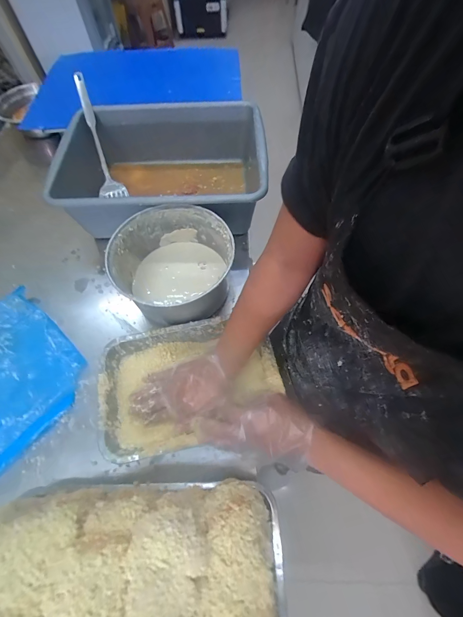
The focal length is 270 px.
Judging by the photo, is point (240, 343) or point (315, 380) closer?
point (315, 380)

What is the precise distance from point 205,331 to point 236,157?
534mm

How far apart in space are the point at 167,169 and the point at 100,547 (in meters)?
0.808

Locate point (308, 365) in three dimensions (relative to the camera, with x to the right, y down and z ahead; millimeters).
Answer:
(105, 77, 367)

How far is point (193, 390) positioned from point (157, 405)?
0.226 feet

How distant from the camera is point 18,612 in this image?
0.777 feet

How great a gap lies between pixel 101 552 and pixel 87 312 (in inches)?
17.31

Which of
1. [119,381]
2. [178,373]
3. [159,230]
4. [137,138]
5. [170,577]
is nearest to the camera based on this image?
[170,577]

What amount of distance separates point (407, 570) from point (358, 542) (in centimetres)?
16.8

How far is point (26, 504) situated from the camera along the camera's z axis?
330 millimetres

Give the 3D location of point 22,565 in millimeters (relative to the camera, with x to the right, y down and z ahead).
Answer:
(-195, 240, 252)

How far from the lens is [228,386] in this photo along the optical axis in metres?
0.449

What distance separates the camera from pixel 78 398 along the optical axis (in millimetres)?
499

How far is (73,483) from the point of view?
42.0 cm

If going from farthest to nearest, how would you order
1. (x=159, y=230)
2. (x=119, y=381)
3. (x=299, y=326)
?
1. (x=159, y=230)
2. (x=119, y=381)
3. (x=299, y=326)

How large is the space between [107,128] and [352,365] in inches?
31.12

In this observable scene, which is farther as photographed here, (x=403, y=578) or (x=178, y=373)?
(x=403, y=578)

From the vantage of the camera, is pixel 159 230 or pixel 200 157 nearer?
pixel 159 230

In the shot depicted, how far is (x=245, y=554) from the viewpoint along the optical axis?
0.272 m

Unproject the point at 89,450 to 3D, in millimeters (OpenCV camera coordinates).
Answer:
(-247, 245, 467)

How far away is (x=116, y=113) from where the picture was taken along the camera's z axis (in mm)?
670

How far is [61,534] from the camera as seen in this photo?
0.268 m

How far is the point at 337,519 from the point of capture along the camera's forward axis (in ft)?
3.771
